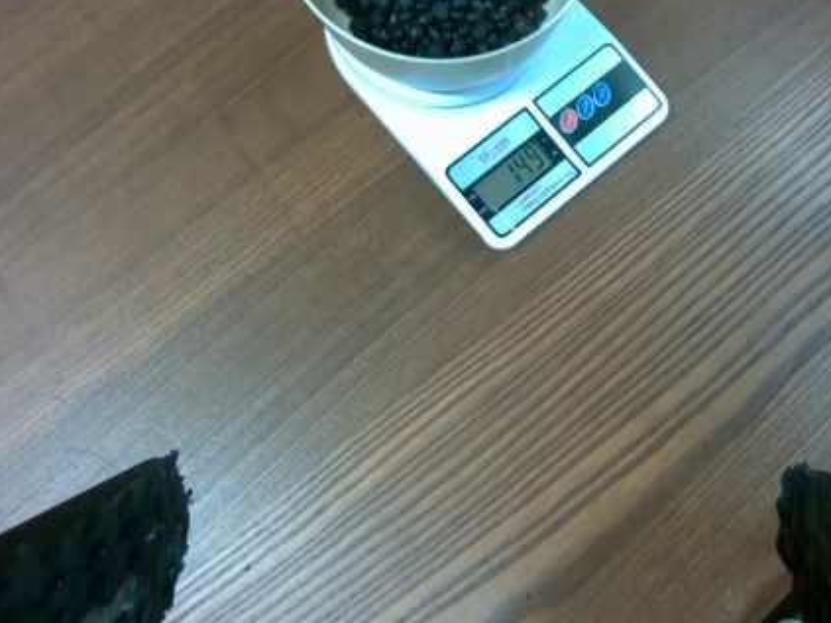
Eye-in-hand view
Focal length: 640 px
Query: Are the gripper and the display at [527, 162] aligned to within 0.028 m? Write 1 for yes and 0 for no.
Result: 0
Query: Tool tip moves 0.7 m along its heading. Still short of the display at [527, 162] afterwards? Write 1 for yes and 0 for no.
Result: 0
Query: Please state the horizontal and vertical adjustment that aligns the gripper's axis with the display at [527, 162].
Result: right 0.018 m, then down 0.042 m
